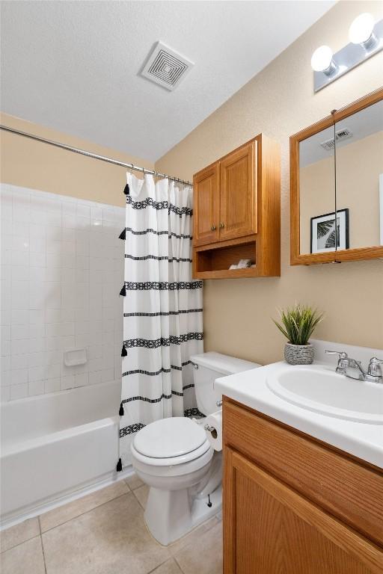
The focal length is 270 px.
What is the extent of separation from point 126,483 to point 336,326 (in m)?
1.55

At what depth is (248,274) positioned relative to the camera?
1.41 meters

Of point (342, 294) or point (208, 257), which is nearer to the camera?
point (342, 294)

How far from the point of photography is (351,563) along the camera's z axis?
615mm

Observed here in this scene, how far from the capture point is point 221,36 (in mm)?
1344

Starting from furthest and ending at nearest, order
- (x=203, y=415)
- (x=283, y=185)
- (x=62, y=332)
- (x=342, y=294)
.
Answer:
(x=62, y=332) > (x=203, y=415) > (x=283, y=185) > (x=342, y=294)

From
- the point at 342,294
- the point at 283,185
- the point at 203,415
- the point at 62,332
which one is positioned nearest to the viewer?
the point at 342,294

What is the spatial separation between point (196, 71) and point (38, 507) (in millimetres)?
2596

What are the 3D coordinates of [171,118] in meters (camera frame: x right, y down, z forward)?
(-0.14, -1.23, 1.94)

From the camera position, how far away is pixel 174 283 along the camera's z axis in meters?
1.82

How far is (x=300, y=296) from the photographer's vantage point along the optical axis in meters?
1.32

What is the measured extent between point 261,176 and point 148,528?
1.85 m

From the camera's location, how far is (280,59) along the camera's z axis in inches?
55.9

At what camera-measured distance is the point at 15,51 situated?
1417 mm

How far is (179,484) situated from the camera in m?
1.20

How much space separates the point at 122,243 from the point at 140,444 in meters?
1.65

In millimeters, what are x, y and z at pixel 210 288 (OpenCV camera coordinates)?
(136, 8, 1894)

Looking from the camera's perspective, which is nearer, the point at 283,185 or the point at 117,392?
the point at 283,185

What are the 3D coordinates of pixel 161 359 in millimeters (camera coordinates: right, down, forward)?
(-191, 467, 1719)

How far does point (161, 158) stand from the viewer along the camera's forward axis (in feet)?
8.13

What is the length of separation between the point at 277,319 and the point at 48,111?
6.84 ft

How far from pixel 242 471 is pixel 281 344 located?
26.6 inches

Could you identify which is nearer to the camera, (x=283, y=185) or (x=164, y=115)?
(x=283, y=185)
